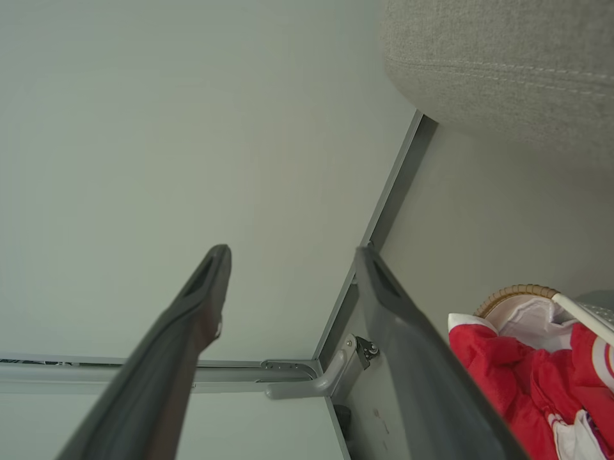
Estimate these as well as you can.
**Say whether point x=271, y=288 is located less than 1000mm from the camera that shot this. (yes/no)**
Yes.

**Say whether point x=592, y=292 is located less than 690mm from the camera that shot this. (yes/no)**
Yes.

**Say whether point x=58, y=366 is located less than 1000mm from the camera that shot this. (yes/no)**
Yes.

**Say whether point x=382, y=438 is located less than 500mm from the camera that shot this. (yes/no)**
No.

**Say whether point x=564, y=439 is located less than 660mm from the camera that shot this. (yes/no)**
Yes.

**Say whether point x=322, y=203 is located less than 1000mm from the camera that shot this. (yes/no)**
Yes.

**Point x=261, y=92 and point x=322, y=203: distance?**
Going straight from point x=261, y=92 to point x=322, y=203 covers 269mm.

